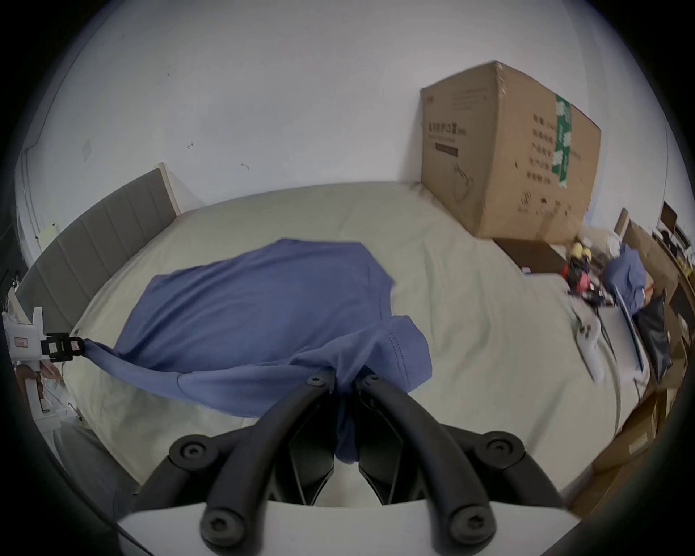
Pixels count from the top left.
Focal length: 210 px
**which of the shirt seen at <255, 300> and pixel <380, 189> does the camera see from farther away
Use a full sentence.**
Comparing how far the shirt seen at <255, 300> and pixel <380, 189> are from the camera, the farther is pixel <380, 189>.

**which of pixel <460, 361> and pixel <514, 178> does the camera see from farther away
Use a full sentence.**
Comparing how far pixel <460, 361> and pixel <514, 178> are from the camera, the farther is pixel <514, 178>.

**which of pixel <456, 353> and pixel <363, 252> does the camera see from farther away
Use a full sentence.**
Comparing how far pixel <456, 353> and pixel <363, 252> are from the camera, the farther is pixel <363, 252>.

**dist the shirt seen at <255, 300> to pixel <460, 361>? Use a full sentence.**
Going straight from the shirt seen at <255, 300> to pixel <460, 361> covers 37.1 cm.

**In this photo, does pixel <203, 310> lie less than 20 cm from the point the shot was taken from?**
no

